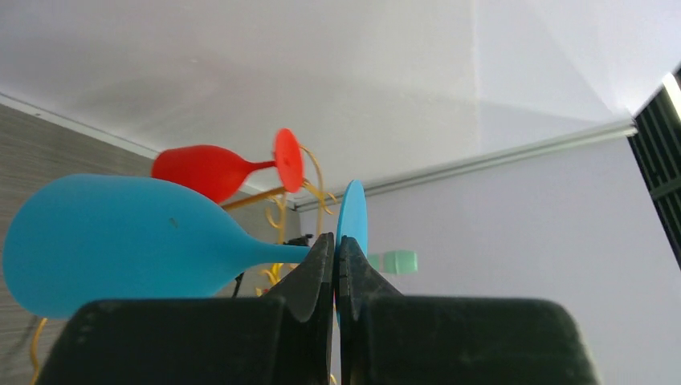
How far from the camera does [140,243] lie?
13.8cm

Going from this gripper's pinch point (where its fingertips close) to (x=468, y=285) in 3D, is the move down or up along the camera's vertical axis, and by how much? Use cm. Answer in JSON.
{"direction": "down", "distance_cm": 23.1}

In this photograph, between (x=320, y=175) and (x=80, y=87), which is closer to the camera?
(x=80, y=87)

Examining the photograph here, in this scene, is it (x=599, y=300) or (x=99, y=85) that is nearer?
(x=99, y=85)

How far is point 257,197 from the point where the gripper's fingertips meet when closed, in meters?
0.337

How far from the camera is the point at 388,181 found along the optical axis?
1.057 meters

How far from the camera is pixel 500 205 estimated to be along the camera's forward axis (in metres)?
0.954

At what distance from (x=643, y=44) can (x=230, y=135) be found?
2.419ft

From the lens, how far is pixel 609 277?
0.828m

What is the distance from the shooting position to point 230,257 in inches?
6.01

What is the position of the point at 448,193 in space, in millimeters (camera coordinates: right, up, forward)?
(315, -2, 1012)

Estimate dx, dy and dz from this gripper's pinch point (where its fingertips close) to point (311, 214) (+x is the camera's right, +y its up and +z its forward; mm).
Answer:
(-91, -53, 1005)

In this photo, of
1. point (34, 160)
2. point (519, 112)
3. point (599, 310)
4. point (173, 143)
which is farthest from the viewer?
point (599, 310)

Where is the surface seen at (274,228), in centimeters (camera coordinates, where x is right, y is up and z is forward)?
(-18.6, -10.1, 97.3)

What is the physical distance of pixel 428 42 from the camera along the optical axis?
49.3 cm

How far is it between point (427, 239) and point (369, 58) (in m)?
0.629

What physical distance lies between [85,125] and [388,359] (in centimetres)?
65.0

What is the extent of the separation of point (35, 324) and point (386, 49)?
576 mm

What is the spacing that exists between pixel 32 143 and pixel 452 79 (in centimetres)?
63.4

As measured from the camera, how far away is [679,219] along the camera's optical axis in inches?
102.16

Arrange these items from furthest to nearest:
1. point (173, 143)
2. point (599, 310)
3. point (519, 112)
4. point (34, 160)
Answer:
1. point (599, 310)
2. point (519, 112)
3. point (173, 143)
4. point (34, 160)

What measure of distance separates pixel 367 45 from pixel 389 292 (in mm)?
459

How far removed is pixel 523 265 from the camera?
0.901 meters

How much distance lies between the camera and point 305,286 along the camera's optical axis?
84 millimetres

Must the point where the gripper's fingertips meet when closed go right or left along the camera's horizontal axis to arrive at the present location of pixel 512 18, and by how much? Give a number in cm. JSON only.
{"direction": "right", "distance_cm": 24.1}

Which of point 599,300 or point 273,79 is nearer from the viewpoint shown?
point 273,79

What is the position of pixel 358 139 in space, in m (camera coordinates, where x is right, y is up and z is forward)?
(0.039, 0.118, 0.757)
